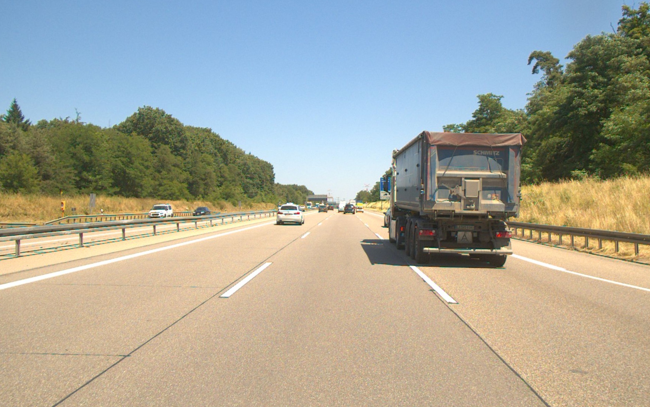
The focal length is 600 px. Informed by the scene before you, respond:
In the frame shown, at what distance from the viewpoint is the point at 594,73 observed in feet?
174

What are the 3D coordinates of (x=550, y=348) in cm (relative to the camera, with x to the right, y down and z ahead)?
(246, 151, 655)

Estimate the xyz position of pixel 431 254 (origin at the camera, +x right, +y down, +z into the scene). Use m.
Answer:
(2.64, 1.21, 14.94)

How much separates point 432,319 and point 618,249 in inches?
583

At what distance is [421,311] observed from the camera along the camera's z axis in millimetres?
8761

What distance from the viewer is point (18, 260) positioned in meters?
15.7

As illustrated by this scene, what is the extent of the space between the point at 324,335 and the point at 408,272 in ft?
23.2

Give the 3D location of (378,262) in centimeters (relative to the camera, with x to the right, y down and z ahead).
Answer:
(141, 150, 1606)

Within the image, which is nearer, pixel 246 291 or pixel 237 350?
pixel 237 350

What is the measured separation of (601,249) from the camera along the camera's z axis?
2149 cm

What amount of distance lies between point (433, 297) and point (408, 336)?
3119 millimetres

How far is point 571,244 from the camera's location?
23.4 meters

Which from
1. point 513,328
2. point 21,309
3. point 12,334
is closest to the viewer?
point 12,334

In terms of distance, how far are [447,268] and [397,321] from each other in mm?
7282

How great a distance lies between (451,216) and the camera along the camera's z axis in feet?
50.1

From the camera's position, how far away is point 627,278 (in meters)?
13.2

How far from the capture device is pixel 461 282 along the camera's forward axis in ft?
39.8

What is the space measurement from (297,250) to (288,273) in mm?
6501

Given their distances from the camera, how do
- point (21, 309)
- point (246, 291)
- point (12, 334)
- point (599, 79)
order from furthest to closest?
point (599, 79), point (246, 291), point (21, 309), point (12, 334)

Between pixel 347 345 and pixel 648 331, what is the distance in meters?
3.96

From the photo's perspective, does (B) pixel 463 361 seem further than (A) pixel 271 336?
No

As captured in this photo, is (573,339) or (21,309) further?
(21,309)

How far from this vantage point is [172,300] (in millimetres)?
9545
